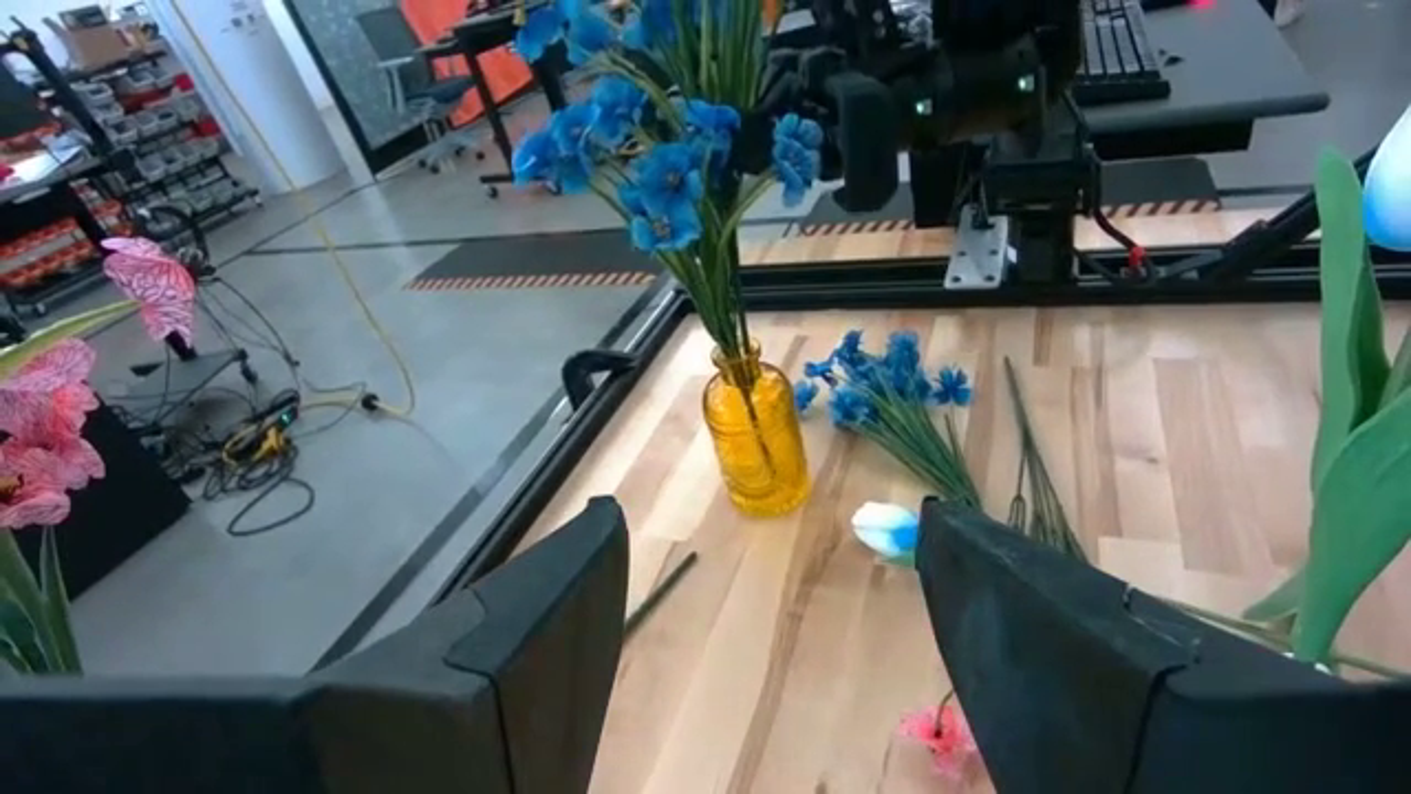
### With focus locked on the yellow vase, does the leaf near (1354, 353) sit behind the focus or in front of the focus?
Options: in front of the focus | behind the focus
in front of the focus

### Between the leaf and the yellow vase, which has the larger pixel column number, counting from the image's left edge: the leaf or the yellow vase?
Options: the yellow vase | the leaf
the leaf

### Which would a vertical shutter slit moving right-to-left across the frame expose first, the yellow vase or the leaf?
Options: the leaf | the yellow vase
the leaf

